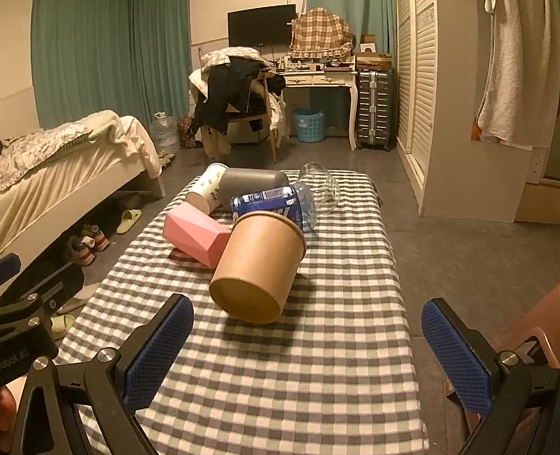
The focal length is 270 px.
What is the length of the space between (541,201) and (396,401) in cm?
166.0

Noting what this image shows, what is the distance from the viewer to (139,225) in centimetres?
151.1

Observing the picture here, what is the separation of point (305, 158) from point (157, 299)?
203.8 centimetres

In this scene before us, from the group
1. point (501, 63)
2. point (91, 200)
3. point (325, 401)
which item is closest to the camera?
point (325, 401)

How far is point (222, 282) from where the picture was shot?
0.793ft

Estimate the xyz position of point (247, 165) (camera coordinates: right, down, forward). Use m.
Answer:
(-0.270, -0.494, 2.163)

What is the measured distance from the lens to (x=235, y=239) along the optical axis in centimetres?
27.7

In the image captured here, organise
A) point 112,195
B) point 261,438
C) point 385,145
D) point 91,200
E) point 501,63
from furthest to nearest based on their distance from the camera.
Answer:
point 385,145 > point 112,195 > point 91,200 > point 501,63 > point 261,438

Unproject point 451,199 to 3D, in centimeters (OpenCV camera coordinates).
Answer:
(88.6, -14.1, 121.7)

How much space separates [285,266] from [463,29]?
50.62 inches

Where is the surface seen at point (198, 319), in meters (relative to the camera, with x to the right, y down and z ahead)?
(-0.092, 0.100, 0.282)

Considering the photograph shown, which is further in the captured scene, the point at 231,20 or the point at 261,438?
the point at 231,20

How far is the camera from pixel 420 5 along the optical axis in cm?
116.2

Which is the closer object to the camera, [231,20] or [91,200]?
[91,200]

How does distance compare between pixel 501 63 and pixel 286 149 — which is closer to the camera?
pixel 501 63

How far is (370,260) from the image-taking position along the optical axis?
33.2cm

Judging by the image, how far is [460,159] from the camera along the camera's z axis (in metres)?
1.092

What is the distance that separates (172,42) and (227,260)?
357.5cm

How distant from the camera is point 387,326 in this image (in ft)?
0.809

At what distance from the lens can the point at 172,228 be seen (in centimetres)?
35.4

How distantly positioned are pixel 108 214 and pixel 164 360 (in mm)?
1960

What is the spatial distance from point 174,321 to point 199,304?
0.219 m

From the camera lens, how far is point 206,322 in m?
0.277
